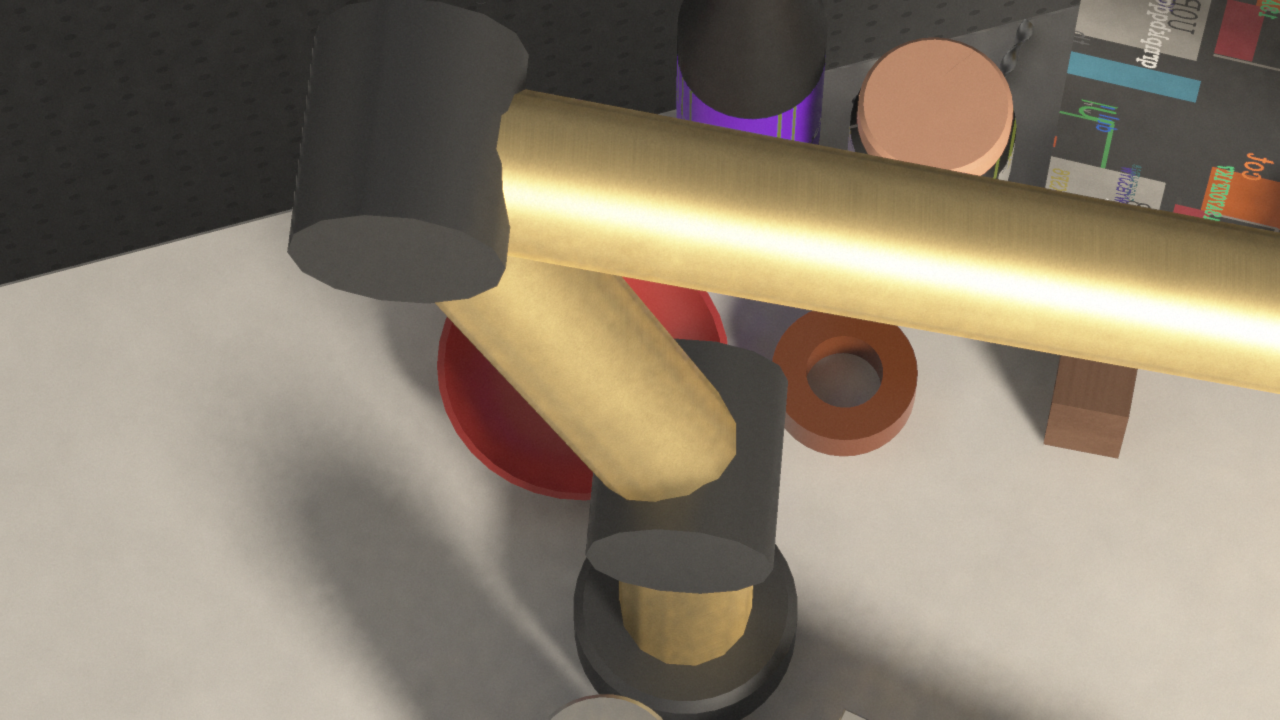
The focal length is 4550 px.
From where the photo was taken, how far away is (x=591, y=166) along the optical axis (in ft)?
4.711

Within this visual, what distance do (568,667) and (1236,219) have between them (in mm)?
329

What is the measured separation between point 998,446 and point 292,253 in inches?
20.92

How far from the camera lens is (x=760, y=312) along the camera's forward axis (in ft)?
6.289

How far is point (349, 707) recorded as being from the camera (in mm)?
1852

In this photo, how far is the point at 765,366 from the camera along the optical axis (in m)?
1.680

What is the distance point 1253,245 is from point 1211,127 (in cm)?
29.2

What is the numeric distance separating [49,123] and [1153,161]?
798 mm

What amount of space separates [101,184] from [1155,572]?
2.774 feet

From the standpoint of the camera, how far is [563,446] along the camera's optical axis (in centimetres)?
189.0

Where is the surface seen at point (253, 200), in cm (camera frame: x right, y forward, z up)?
(-22.0, 259.5, 9.1)

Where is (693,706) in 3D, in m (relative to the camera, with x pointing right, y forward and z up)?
(0.021, 1.817, -0.138)

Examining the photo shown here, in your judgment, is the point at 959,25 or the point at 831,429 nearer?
the point at 831,429

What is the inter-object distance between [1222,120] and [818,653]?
10.82 inches

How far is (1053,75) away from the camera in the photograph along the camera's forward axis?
77.06 inches

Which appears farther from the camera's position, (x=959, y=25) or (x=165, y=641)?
(x=959, y=25)

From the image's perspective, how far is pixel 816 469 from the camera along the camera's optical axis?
1890 millimetres

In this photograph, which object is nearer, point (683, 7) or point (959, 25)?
point (683, 7)

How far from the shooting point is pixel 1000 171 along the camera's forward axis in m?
1.802

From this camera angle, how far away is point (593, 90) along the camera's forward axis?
2.588 m

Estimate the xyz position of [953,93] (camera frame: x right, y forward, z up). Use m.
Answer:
(0.123, 1.793, 0.105)
